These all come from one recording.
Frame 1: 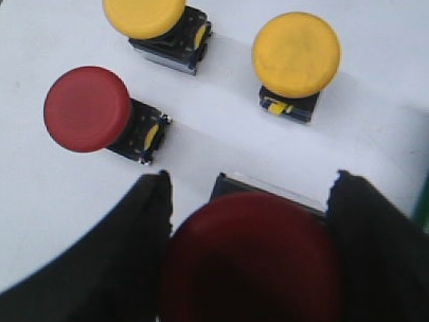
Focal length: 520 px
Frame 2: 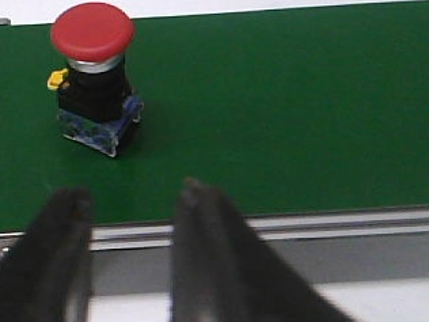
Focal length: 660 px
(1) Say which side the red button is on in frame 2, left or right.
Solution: left
